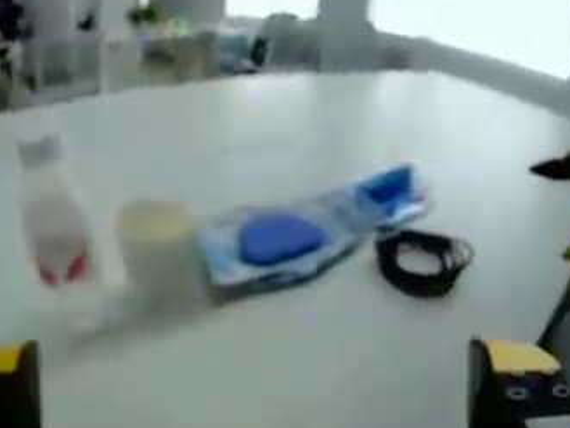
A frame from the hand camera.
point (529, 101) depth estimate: 80.2 inches
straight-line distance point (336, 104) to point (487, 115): 24.8 inches
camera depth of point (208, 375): 10.6 inches
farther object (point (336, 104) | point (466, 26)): point (466, 26)
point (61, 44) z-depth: 73.1 inches
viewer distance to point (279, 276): 14.5 inches
